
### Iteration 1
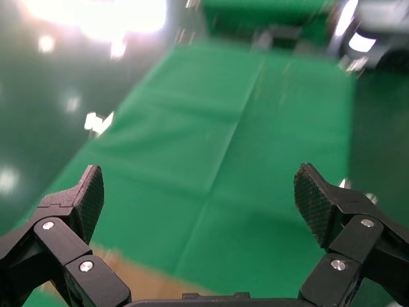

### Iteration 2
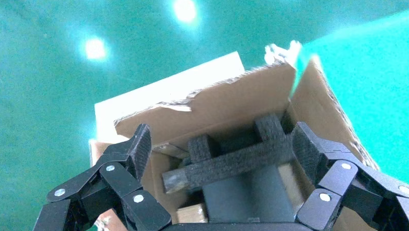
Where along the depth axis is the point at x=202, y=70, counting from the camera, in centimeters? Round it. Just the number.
46
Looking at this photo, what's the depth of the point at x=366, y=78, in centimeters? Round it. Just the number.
39
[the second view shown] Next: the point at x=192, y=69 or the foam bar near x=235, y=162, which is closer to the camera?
foam bar near x=235, y=162
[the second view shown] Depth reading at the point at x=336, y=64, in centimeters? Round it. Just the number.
40
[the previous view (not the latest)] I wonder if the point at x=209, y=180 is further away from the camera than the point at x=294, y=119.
no
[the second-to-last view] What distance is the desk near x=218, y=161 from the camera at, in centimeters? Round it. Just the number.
66
